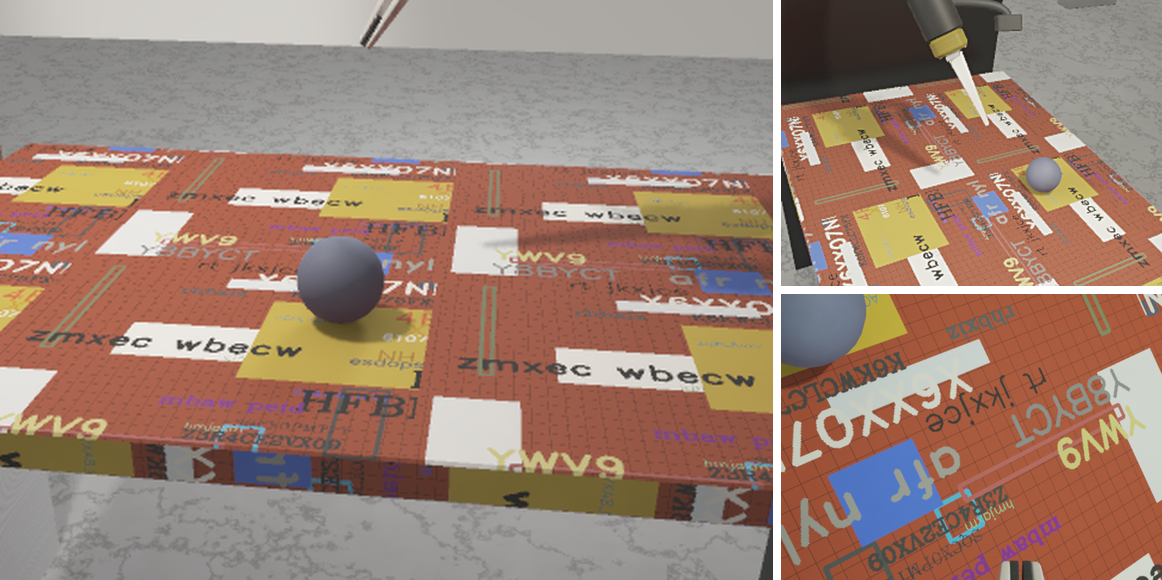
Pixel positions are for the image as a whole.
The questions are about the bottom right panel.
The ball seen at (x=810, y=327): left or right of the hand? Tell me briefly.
My answer: left.
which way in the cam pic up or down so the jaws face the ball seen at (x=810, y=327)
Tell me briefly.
Up in the wrist-cam view.
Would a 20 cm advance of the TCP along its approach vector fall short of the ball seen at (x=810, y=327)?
no
